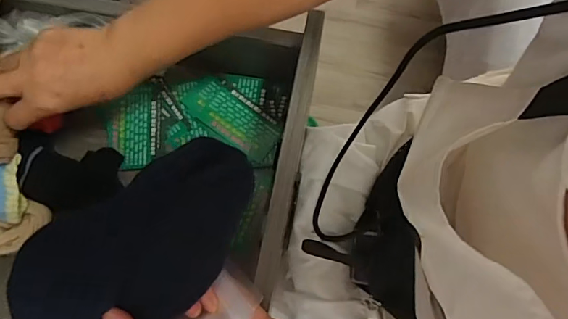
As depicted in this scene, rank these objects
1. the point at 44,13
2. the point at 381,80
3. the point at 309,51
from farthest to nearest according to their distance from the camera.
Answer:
the point at 381,80
the point at 44,13
the point at 309,51

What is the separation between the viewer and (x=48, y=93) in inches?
14.85

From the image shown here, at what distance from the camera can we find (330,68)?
1.196m

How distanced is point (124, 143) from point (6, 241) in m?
0.147

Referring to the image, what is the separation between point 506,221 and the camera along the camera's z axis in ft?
0.851

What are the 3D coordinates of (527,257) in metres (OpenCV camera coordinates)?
(0.132, 0.053, 0.244)

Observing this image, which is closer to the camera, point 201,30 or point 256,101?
point 201,30

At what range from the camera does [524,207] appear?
0.821 feet

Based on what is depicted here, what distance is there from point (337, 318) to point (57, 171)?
31.6 cm

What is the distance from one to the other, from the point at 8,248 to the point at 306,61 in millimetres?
333

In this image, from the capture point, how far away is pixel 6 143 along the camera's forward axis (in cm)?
41.9

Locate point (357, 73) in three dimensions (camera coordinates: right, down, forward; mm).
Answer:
(194, -227, 1192)

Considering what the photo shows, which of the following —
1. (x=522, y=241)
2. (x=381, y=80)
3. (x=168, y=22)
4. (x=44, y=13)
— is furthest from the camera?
(x=381, y=80)

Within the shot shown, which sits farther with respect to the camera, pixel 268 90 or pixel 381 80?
pixel 381 80

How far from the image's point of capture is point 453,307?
27.6cm

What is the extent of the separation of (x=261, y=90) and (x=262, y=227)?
0.157 metres

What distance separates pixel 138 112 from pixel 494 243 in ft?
1.290

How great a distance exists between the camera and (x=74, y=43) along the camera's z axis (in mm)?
388

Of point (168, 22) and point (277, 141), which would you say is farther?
point (277, 141)

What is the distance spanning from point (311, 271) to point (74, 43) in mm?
314

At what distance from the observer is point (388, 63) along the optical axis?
1.180m

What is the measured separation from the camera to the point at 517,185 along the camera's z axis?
0.256 meters

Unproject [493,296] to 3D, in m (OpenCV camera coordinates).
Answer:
(0.112, 0.073, 0.240)
